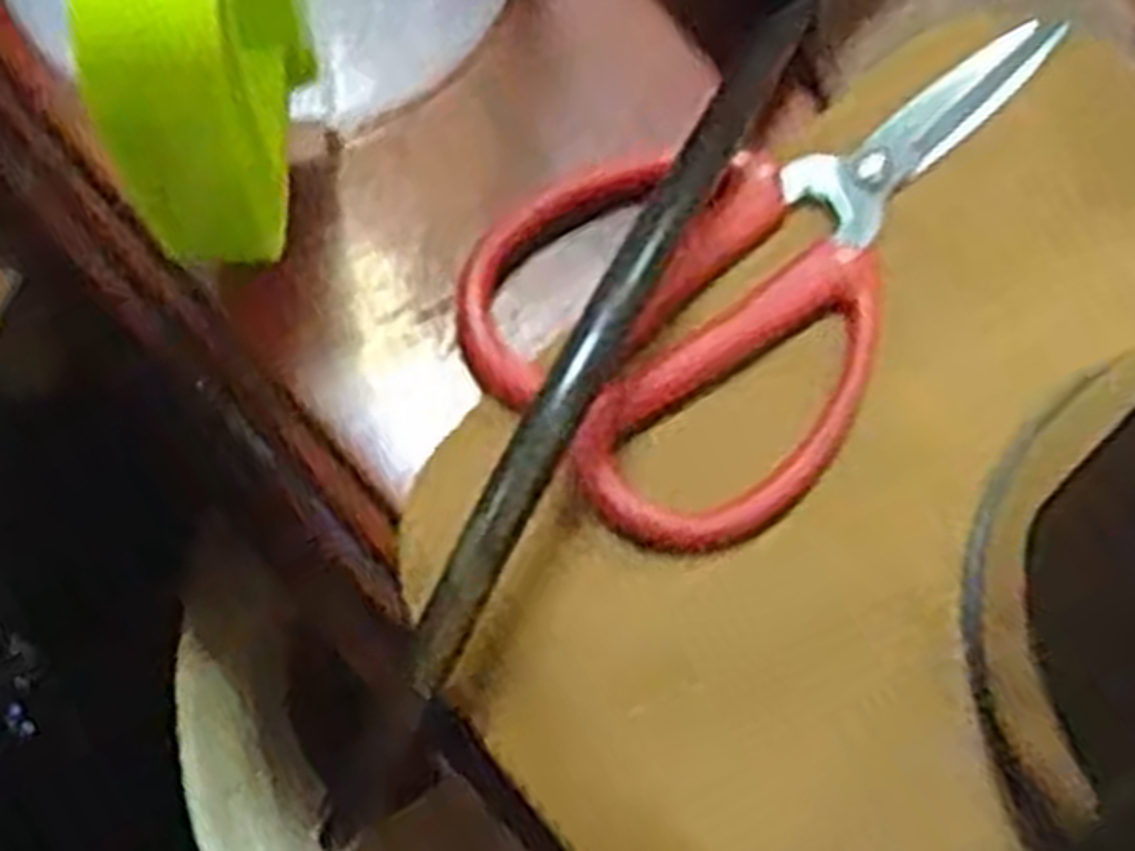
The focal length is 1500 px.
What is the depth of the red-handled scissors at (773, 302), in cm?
30.4
